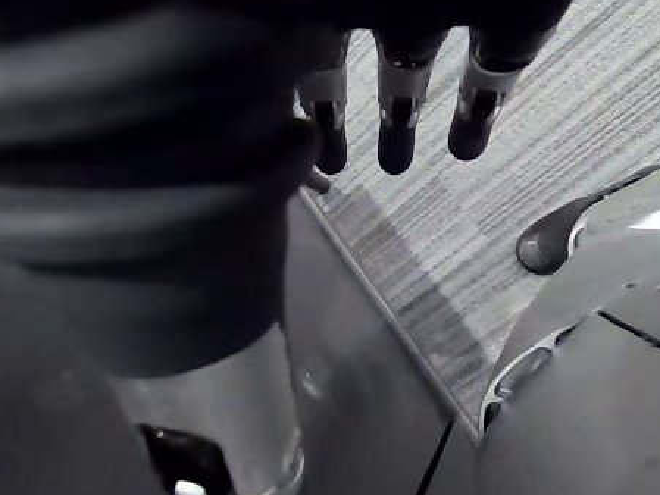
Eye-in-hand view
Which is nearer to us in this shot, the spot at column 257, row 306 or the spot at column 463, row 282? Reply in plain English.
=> The spot at column 257, row 306 is nearer.
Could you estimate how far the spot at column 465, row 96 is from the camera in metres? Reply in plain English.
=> About 0.145 m.
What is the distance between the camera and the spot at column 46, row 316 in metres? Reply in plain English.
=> Approximately 0.145 m.
